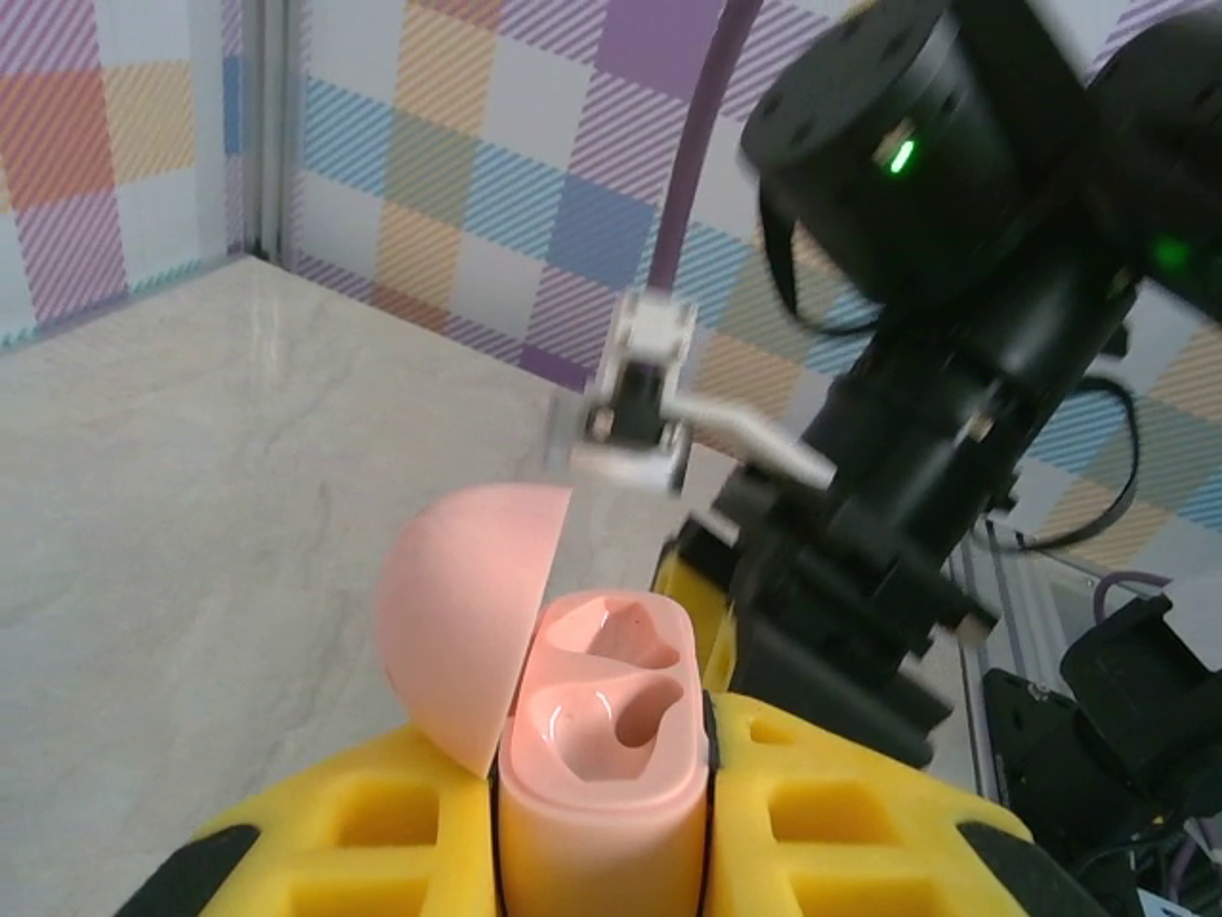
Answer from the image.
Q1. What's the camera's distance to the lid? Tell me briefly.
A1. Maybe 0.070 meters.

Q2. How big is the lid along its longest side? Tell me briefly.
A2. 0.026 meters or so.

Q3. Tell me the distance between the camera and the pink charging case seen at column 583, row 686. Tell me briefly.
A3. Looks like 0.078 meters.

